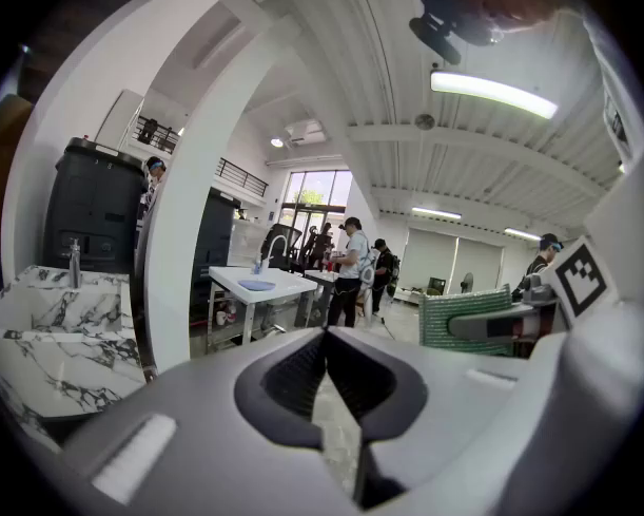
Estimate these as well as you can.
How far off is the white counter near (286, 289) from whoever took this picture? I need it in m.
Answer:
0.98
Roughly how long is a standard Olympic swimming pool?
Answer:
An Olympic swimming pool is 50 metres long.
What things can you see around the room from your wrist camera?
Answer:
I can see several people, a white table with a faucet, a marble-patterned sink, large black containers, ceiling lights, tall windows and a green woven-looking object.
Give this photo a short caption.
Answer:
Gripper's view of a busy, high-ceilinged workspace
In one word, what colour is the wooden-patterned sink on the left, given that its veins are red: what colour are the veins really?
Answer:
Black
